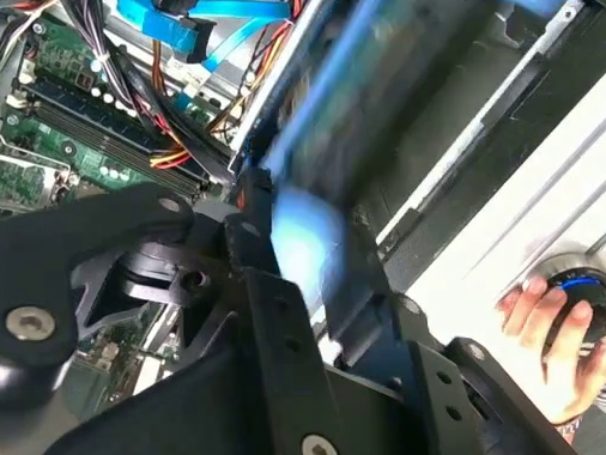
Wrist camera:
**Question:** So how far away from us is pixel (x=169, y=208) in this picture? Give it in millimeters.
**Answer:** 104 mm

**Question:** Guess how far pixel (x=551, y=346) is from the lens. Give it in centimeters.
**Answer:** 40.1 cm

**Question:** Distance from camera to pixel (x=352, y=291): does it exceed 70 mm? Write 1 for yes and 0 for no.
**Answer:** 1

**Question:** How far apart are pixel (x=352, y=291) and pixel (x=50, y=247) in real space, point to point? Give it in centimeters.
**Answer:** 7.5 cm

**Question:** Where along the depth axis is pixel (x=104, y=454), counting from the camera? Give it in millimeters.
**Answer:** 54 mm

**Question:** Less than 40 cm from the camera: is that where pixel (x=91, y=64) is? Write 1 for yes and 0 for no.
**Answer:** 1

